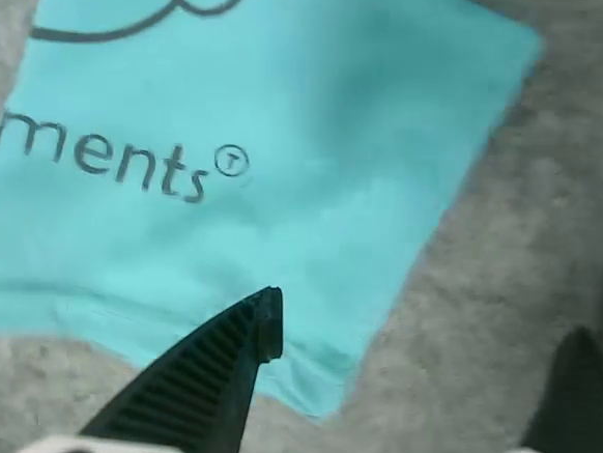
Pixel 384,98 and the teal shirt @ 286,133 are 0.04 metres apart.
The camera's distance to pixel 257,385 comes out to 0.22 metres.
Straight-line distance, pixel 159,402 to pixel 80,24: 0.14 metres.
